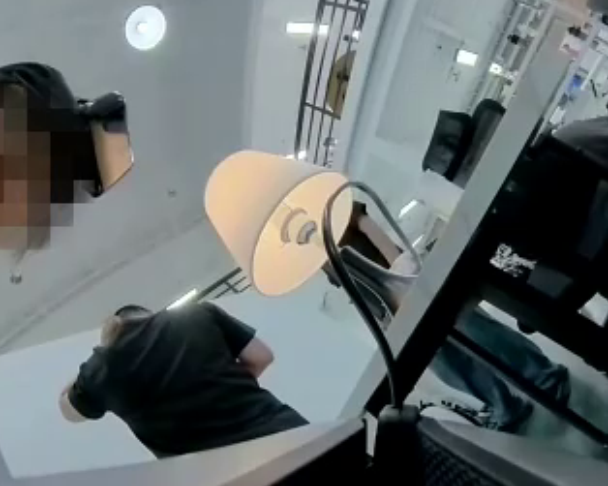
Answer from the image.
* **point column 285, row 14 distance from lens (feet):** 13.2
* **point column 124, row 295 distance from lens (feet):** 16.6
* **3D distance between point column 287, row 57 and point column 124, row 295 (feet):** 15.4
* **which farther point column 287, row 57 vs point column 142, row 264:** point column 142, row 264
